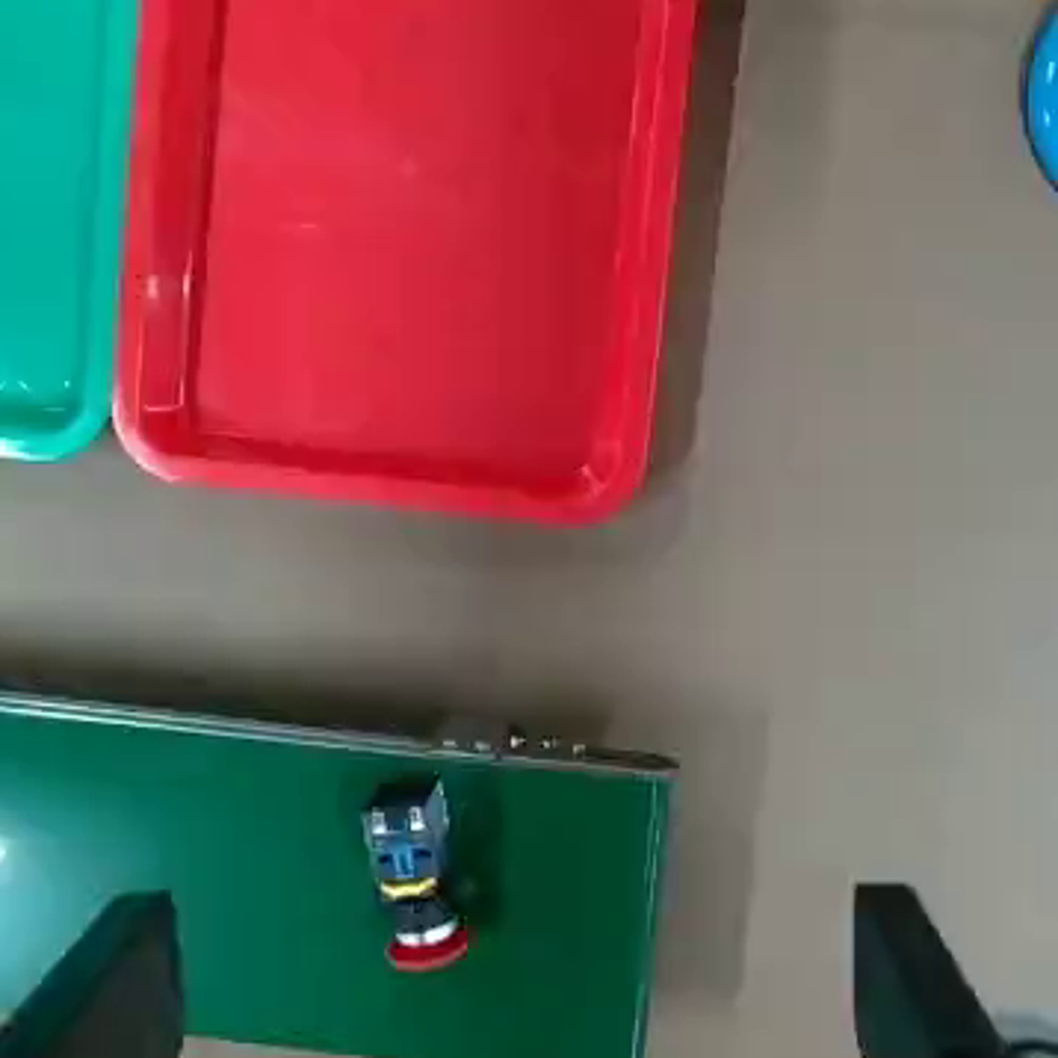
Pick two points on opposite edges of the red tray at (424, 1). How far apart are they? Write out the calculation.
Physical size ≈ 26.1 cm
Edge pixels: (136, 120), (677, 176)
Apparent size = √((677 - 136)² + (176 - 120)²) = 544 px
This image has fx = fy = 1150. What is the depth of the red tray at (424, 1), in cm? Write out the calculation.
Distance from the camera = focal length × physical size / apparent size = 1150 × 26.1 / 544 = 55.2 cm
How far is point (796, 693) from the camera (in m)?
0.586
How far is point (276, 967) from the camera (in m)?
0.543
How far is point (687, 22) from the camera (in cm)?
53.0
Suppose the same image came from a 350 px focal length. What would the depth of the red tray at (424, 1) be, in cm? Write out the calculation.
Distance from the camera = focal length × physical size / apparent size = 350 × 26.1 / 544 = 16.8 cm
